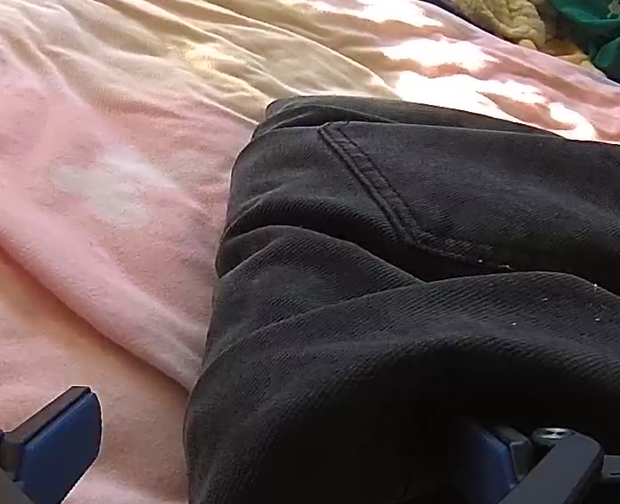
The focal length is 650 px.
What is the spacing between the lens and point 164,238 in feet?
0.923

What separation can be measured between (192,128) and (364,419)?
0.861 ft

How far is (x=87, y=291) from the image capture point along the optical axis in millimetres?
235

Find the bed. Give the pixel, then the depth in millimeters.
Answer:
(389,37), 558 millimeters

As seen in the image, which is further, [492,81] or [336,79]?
[492,81]

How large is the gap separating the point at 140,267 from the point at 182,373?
0.060m

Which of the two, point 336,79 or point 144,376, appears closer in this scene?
point 144,376

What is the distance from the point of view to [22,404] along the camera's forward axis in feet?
0.638

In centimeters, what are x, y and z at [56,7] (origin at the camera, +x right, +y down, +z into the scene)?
(-18.2, -17.8, 42.5)

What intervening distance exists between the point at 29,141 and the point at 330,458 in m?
0.250

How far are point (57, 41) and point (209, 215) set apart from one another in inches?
7.57

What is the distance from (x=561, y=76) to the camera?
2.036 ft

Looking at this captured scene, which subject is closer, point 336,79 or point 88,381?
point 88,381

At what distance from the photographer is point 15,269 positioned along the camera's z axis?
0.237 meters

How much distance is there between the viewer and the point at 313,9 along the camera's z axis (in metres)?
0.536

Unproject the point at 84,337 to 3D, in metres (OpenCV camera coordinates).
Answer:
(-0.081, 0.031, 0.225)

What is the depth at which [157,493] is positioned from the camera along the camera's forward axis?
18.9cm

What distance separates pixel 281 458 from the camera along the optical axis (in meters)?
0.125
